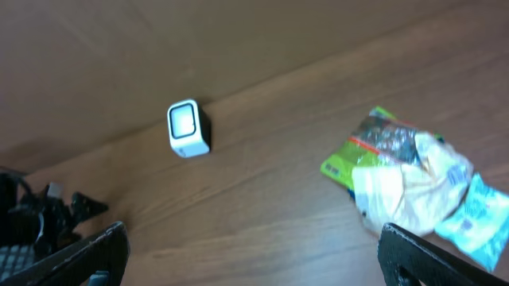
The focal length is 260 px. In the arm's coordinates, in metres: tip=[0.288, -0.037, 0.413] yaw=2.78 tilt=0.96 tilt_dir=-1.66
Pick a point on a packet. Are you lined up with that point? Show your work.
Packet: pixel (475, 227)
Going straight down, the gripper lands at: (338, 267)
Offset right in the picture ~ 0.202 m
Offset up in the picture ~ 0.052 m
Picture right, in the arm's axes = (cos(yaw), sin(yaw)) = (cos(2.78), sin(2.78)) = (-0.935, 0.354)
Picture up, in the arm's axes = (-sin(yaw), cos(yaw)) = (-0.354, -0.935)
Move = offset right * picture right + offset up * picture up = 0.202 * (-0.935, 0.354) + 0.052 * (-0.354, -0.935) = (-0.207, 0.023) m
Goal = tip + move = (0.288, -0.037) + (-0.207, 0.023) = (0.081, -0.014) m
Distance to move = sqrt((-0.207)**2 + 0.023**2) = 0.208 m
Lined up (within 0.02 m)? 0.208 >= 0.02, so no
